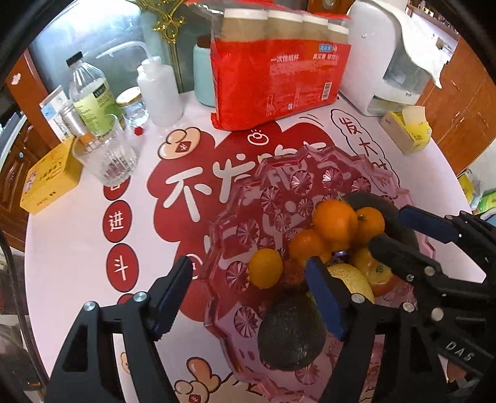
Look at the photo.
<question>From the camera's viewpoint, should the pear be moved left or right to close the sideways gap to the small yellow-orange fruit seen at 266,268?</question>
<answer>left</answer>
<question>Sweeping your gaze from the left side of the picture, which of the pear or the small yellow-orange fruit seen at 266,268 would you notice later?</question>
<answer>the pear</answer>
